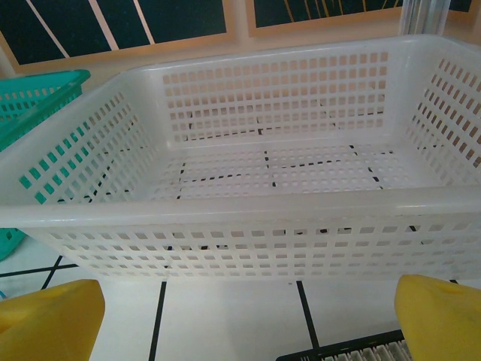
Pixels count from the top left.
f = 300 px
The side offset from the fingertips to the teal basket @ (28,113) works out to 197mm left.
The side offset from the fingertips to the white basket @ (219,167) works out to 26mm left.
Viewed through the wrist-mounted camera, the teal basket @ (28,113) is displaced vertically from the gripper's boresight by 10mm up.
The distance between the camera and the white basket @ (219,167) comes out to 337mm.
The remaining forward travel before the fingers are even with the teal basket @ (28,113) is 202mm.
